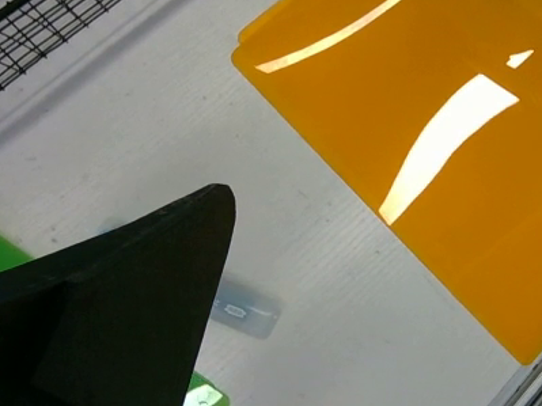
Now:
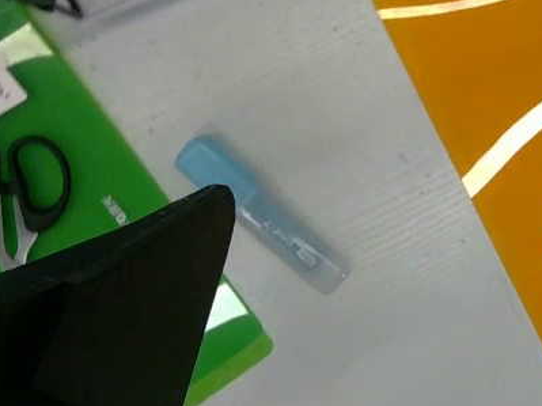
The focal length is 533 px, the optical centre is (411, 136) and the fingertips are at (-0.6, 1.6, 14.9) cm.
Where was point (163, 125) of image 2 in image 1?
[64, 232]
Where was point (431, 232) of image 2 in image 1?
[347, 253]
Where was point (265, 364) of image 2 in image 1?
out of view
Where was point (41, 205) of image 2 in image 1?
out of view
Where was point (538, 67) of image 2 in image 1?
[411, 82]
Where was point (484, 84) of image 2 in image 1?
[359, 111]
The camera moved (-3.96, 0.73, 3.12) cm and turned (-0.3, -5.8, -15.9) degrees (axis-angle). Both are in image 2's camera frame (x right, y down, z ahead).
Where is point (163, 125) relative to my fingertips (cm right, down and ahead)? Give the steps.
Match in image 1: (64, 232)
Lens distortion: small, but there's too little parallax to triangulate reliably
Depth by eye ≈ 29.6 cm
Right of the camera = (x - centre x) × depth / focal length = (163 - 411) × 29.6 / 533 = -13.8 cm
Down from the camera = (y - centre y) × depth / focal length = (125 - 136) × 29.6 / 533 = -0.6 cm
Offset = (right, down, depth) - fingertips = (-13.8, -0.6, 29.6) - (-0.6, 1.6, 14.9) = (-13.2, -2.2, 14.7) cm
If I closed now, would that point be between the fingertips? no
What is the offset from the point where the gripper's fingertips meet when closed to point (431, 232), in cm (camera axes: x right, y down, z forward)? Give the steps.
Match in image 1: (347, 253)
Lens distortion: small
With the camera's turn undone = (347, 253) rotated by (0.3, 5.8, 15.9) degrees = (372, 235)
Shift in x = 372 - 431 = -59 px
Pixels from centre = 372 - 411 = -39 px
Depth = (focal length × move right - pixels from centre × move ahead) / shift = (533 × (-3.96) - (-39) × 3.12) / (-59) = (-2110.68 - (-121.68)) / (-59) = -1989 / (-59) = 33.7 cm
Right of the camera = (x - centre x) × depth / focal length = (431 - 411) × 33.7 / 533 = 1.3 cm
Down from the camera = (y - centre y) × depth / focal length = (232 - 136) × 33.7 / 533 = 6.1 cm
Offset = (right, down, depth) - fingertips = (1.3, 6.1, 33.7) - (-0.6, 1.6, 14.9) = (1.9, 4.5, 18.8) cm
If I closed now, would that point be between the fingertips? no
